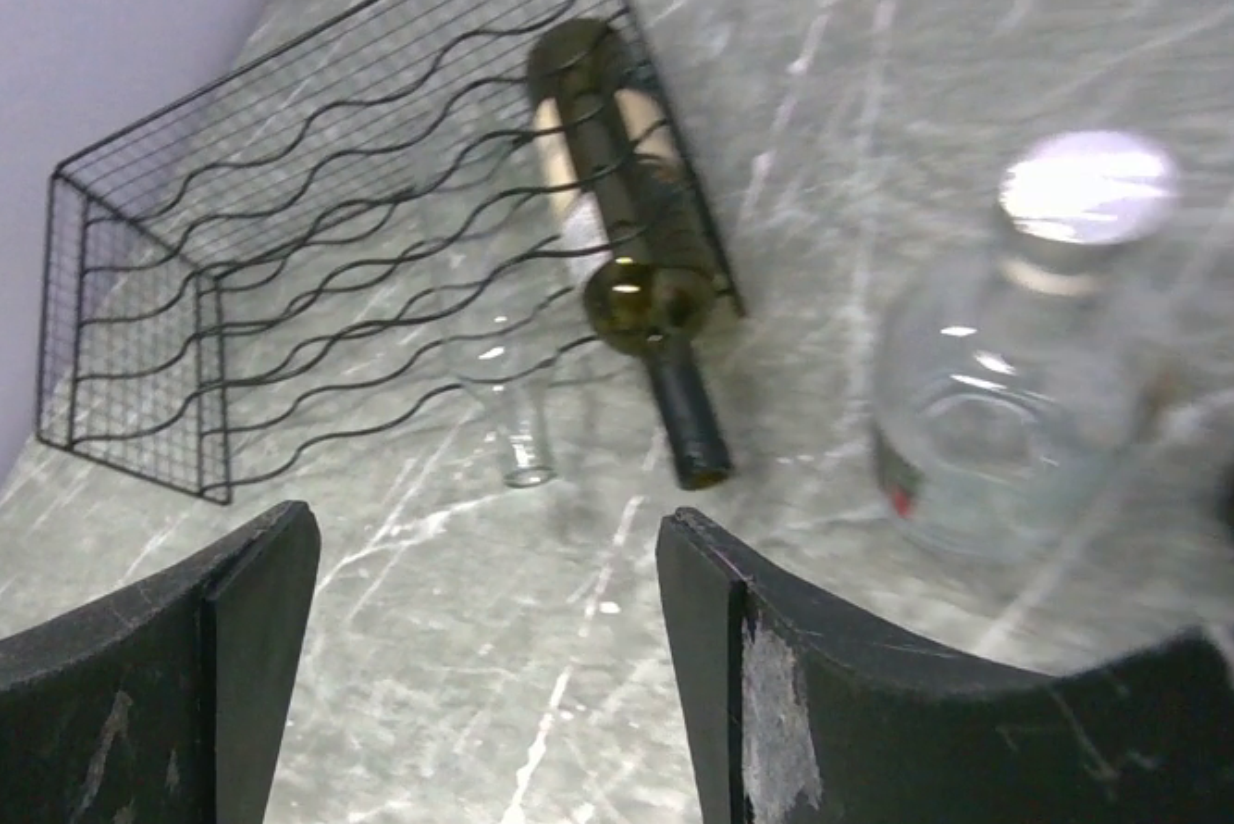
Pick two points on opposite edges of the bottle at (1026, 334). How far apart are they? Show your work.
Physical size ≈ 8.2 cm
Edge pixels: (938, 266), (1145, 427)
Apparent size = √((1145 − 938)² + (427 − 266)²) = 262 px
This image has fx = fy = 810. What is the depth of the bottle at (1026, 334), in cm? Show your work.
Depth = focal length × physical size ÷ apparent size = 810 × 8.2 ÷ 262 = 25.4 cm
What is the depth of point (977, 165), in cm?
44.2
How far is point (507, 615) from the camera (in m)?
0.454
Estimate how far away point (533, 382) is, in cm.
50.0
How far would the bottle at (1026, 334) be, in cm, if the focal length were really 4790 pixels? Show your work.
Depth = focal length × physical size ÷ apparent size = 4790 × 8.2 ÷ 262 = 149.9 cm
